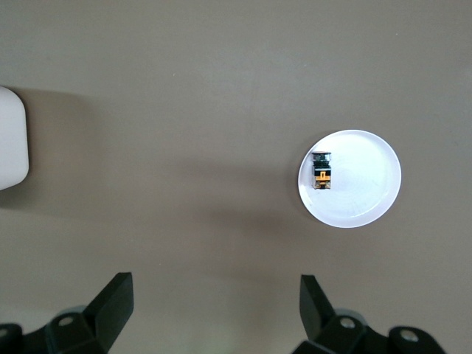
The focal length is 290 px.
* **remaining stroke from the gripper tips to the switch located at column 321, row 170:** 0.346 m
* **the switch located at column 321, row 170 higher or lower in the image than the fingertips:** higher
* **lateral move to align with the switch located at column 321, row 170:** 0.161 m right
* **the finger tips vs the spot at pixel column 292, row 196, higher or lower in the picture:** lower
